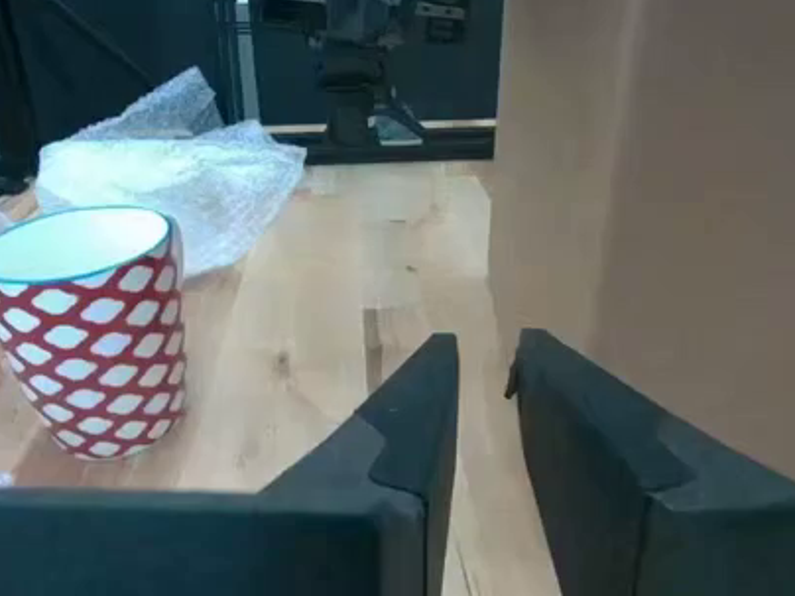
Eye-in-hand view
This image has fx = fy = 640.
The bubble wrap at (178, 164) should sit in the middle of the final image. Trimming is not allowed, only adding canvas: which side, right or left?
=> left
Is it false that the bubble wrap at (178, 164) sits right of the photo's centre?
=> yes
